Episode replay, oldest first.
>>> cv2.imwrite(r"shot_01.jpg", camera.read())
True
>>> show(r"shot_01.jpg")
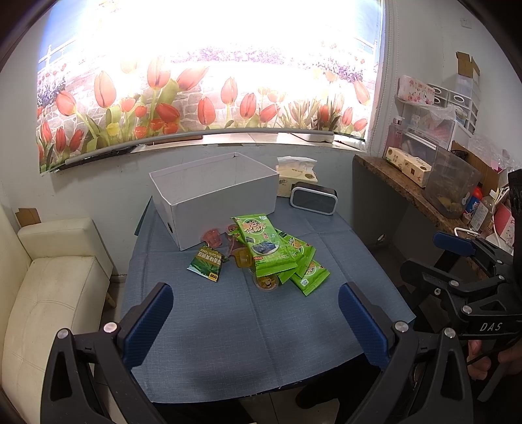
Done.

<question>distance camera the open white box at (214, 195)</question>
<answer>409 mm</answer>
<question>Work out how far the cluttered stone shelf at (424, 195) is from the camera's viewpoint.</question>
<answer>529 mm</answer>
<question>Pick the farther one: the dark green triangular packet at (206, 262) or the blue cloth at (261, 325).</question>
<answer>the dark green triangular packet</answer>
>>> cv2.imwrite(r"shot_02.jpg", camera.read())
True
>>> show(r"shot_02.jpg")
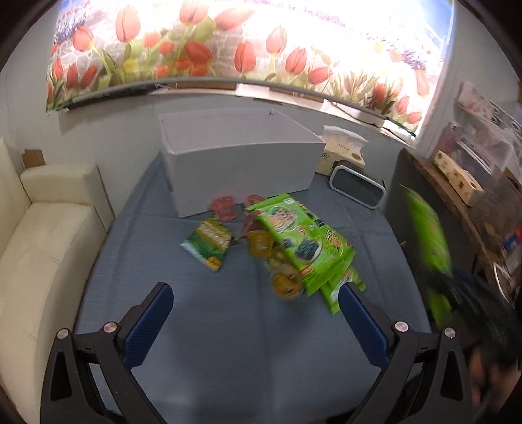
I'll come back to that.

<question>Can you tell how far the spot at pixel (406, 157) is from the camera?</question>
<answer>586 mm</answer>
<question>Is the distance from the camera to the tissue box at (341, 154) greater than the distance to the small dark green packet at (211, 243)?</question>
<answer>yep</answer>
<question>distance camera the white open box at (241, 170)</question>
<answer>310 mm</answer>
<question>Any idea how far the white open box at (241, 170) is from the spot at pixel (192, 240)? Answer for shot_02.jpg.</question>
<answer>134 mm</answer>
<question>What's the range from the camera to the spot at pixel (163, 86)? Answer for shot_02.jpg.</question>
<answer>506 mm</answer>
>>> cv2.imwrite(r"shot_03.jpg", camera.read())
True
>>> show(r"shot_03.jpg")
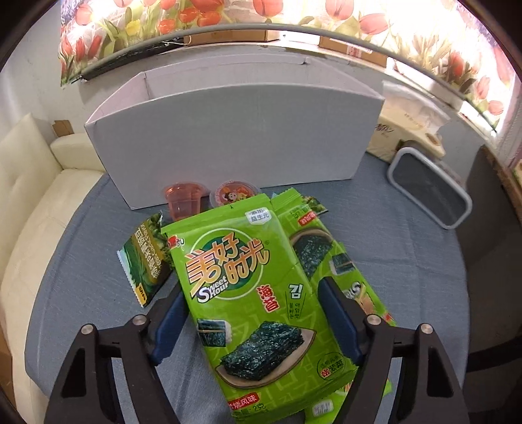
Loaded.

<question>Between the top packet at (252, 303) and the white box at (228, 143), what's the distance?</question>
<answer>135 mm</answer>
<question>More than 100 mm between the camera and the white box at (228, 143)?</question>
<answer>yep</answer>
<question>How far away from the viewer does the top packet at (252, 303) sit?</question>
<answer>88 mm</answer>
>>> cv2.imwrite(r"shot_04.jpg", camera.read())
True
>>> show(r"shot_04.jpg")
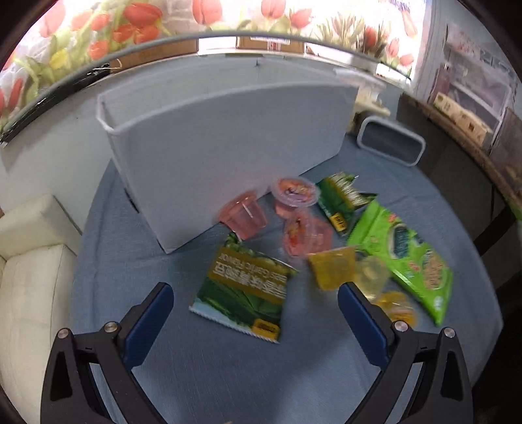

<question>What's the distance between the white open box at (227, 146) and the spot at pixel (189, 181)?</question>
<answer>37 mm</answer>
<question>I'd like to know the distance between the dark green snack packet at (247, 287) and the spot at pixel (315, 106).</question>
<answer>178 mm</answer>
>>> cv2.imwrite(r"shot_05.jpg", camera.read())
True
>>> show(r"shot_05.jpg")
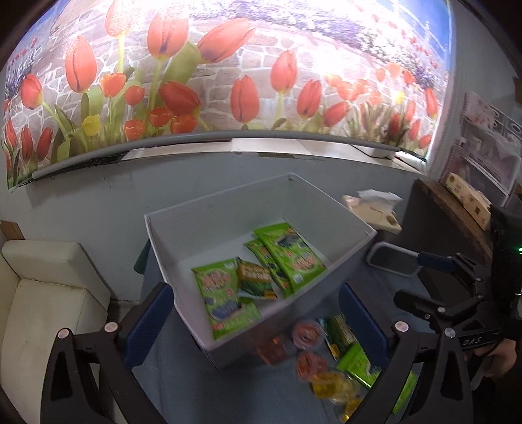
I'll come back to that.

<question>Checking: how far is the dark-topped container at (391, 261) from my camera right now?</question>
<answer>347 mm</answer>
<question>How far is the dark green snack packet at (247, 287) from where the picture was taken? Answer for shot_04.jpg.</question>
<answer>140 mm</answer>
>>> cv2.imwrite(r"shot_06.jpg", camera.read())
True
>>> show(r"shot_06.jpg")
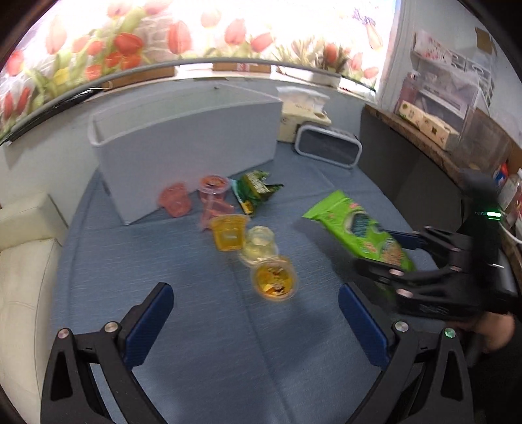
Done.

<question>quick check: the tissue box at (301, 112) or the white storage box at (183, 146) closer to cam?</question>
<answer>the white storage box</answer>
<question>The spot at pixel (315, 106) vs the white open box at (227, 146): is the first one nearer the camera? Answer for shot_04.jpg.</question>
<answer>nope</answer>
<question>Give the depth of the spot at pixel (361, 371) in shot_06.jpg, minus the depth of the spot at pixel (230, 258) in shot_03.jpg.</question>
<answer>47 mm</answer>
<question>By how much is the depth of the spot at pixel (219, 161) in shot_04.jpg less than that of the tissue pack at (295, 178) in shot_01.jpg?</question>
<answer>459 mm</answer>
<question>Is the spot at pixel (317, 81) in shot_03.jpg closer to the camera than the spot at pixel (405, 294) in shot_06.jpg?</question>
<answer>nope</answer>
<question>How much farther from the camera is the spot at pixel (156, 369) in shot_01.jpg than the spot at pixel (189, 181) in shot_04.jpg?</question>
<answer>88 mm</answer>
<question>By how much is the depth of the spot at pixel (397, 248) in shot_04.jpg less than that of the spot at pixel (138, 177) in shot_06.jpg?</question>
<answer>33 mm</answer>
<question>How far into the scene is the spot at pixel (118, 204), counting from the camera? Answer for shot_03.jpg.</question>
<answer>210 mm</answer>
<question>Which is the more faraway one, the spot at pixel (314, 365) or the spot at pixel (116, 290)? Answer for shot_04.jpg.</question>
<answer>the spot at pixel (116, 290)</answer>
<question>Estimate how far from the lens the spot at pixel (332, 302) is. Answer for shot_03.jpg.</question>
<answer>84 mm</answer>
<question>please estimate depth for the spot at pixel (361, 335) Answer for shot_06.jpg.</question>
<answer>76 mm</answer>
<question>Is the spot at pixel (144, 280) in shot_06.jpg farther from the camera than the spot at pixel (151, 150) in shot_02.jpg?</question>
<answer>nope</answer>
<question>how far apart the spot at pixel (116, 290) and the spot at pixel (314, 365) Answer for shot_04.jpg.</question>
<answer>177 mm</answer>
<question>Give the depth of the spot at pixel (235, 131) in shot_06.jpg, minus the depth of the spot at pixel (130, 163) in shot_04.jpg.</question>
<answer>172 mm</answer>
